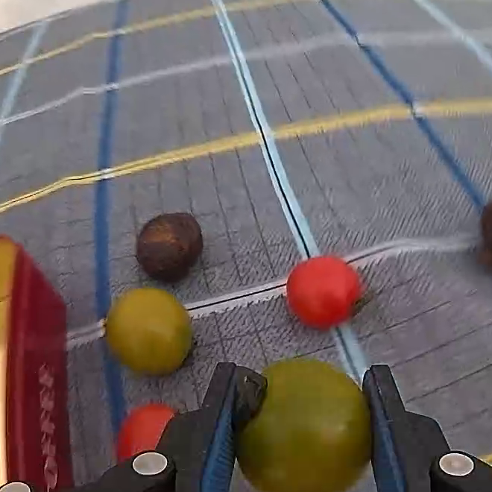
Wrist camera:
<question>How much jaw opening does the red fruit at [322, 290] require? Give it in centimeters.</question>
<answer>3.1 cm</answer>
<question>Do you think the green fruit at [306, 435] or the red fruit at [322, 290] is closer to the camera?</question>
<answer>the green fruit</answer>
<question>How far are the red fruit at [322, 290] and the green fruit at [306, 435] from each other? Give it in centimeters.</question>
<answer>9.6 cm</answer>
